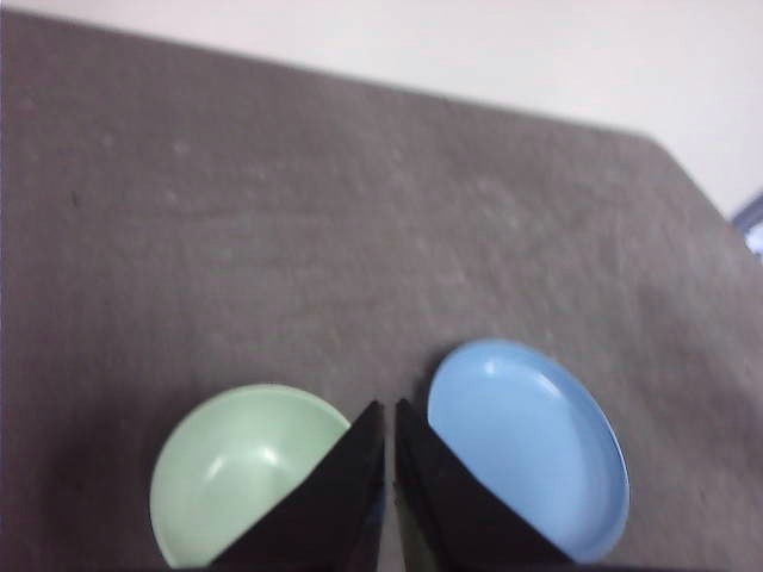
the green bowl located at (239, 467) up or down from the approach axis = Down
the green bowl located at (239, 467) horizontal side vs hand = Left
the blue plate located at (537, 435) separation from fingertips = 42 cm
